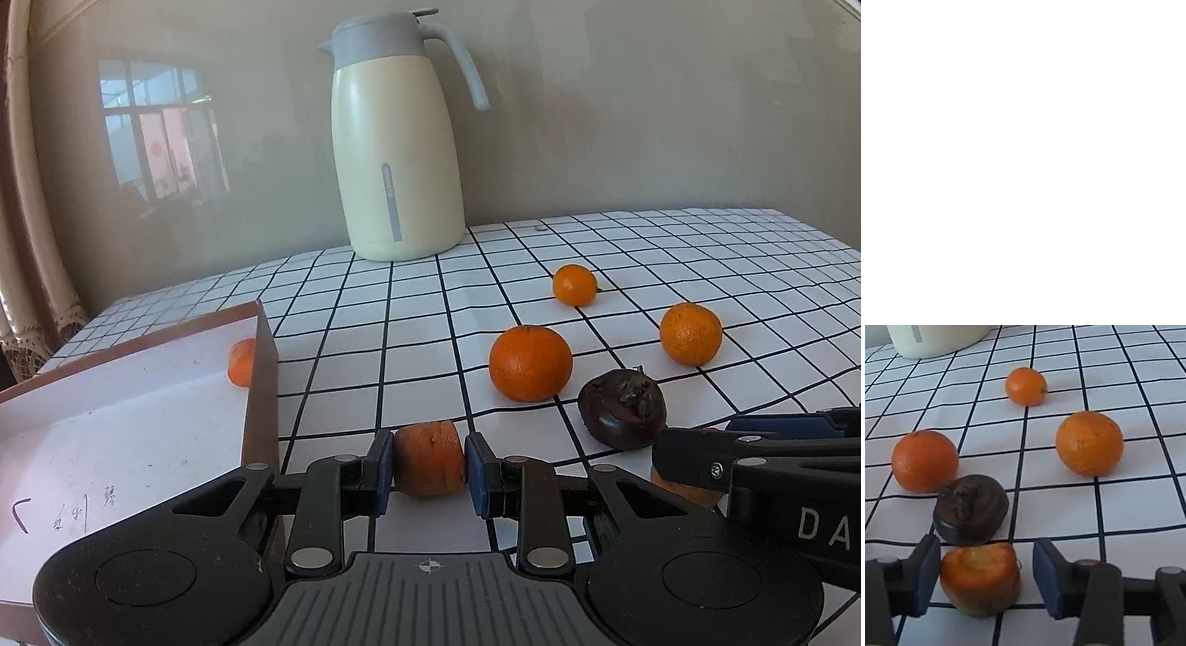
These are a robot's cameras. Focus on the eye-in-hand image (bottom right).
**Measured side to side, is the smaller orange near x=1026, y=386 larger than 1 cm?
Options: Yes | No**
Yes

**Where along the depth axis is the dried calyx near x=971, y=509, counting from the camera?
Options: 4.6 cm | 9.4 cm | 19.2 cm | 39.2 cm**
19.2 cm

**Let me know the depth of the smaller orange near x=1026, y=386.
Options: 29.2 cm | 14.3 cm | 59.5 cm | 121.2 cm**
29.2 cm

